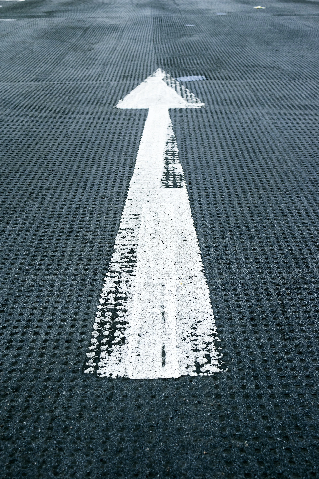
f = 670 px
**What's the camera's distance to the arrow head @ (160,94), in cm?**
395.3

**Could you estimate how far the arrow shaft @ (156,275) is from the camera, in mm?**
2417

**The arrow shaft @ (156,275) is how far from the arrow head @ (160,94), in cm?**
182.9

